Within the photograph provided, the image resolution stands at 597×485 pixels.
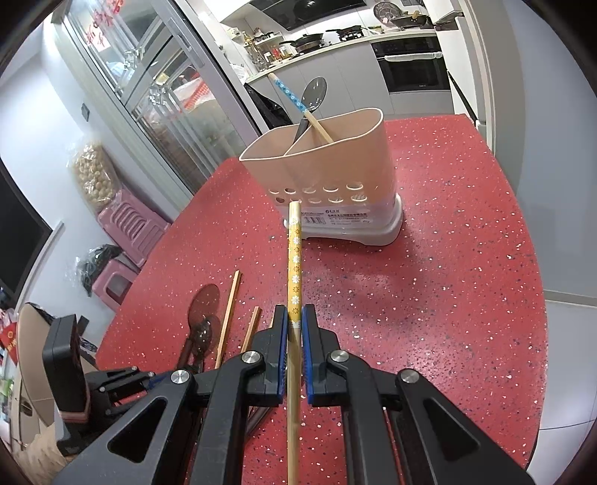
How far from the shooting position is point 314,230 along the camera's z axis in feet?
0.912

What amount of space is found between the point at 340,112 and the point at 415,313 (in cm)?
207.2

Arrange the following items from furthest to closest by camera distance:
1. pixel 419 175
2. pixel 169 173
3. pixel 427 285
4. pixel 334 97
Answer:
1. pixel 334 97
2. pixel 169 173
3. pixel 419 175
4. pixel 427 285

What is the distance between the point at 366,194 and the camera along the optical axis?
200 millimetres

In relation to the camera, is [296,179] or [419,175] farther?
[419,175]

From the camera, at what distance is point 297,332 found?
0.110 m

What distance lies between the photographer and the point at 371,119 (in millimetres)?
191

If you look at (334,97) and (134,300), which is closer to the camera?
(134,300)

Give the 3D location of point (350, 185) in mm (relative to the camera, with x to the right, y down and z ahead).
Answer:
(54, -63, 200)

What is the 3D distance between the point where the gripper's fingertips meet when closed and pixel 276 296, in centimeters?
14.0

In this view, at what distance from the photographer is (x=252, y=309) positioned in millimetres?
270

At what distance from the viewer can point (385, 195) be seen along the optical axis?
0.204m

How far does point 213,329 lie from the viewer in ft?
0.901

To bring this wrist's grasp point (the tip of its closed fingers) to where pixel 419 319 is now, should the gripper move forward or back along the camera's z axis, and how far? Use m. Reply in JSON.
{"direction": "forward", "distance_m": 0.048}

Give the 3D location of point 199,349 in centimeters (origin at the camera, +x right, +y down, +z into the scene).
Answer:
(-12.0, 12.2, 26.3)

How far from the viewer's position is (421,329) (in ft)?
0.561

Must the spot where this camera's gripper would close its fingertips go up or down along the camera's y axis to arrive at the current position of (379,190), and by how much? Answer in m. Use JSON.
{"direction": "up", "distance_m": 0.096}

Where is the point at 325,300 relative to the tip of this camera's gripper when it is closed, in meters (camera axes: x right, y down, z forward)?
(0.033, 0.011, 0.106)

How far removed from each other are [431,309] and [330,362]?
0.503 feet

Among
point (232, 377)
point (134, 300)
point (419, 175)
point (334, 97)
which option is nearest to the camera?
point (232, 377)

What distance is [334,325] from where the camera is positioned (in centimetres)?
21.3

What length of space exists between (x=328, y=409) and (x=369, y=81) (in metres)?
2.008

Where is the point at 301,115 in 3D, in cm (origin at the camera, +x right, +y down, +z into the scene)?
(9.4, -135.6, 193.5)

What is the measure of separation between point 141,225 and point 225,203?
3.834 ft

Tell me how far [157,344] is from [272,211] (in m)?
0.297

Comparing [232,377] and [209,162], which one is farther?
[209,162]

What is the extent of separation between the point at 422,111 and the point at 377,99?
0.384 meters
